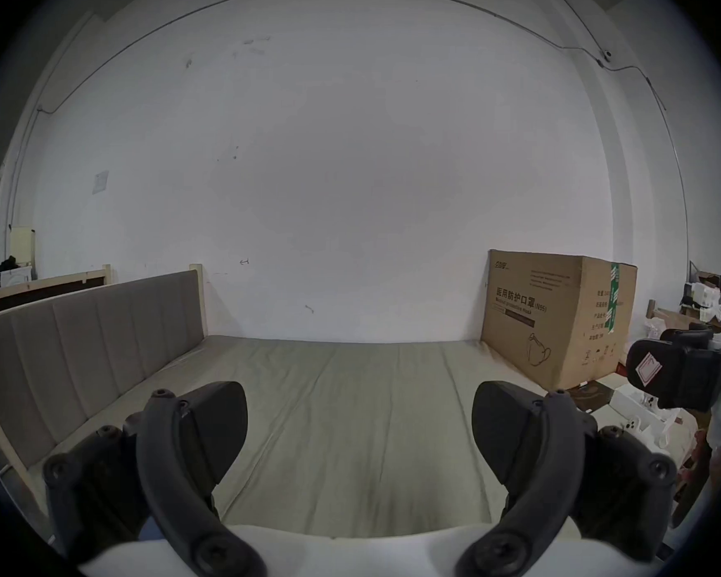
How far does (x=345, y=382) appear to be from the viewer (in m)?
0.777

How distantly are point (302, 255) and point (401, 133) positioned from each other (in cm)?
78.9

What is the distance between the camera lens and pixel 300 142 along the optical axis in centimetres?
97.9

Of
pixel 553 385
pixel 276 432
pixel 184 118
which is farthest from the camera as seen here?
pixel 184 118

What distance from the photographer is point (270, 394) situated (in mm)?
666

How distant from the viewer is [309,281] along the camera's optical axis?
109.8cm

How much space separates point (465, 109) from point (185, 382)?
1819 millimetres

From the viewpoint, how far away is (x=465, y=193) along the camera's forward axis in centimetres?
106.2

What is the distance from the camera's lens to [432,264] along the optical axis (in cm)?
111.8

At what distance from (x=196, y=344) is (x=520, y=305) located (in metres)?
1.521

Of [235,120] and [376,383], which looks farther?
[235,120]

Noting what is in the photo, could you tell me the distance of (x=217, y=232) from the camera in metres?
1.028

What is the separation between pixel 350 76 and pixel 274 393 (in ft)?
4.959

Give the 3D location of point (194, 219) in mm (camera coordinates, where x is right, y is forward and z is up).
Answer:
(-878, 1005, 360)

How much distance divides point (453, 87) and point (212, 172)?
141.3 centimetres

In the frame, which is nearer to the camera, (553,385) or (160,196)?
(553,385)

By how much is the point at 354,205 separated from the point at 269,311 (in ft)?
2.179

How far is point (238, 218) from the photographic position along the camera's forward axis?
3.362 feet

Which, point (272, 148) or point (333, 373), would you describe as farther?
point (272, 148)

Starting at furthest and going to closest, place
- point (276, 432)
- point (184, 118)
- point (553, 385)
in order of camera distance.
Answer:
point (184, 118) > point (553, 385) > point (276, 432)

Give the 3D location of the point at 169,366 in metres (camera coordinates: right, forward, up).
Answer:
(-0.760, 0.704, -0.323)

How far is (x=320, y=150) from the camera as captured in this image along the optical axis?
0.993 m

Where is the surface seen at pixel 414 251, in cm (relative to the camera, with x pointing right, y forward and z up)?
(26.2, 110.2, 17.6)
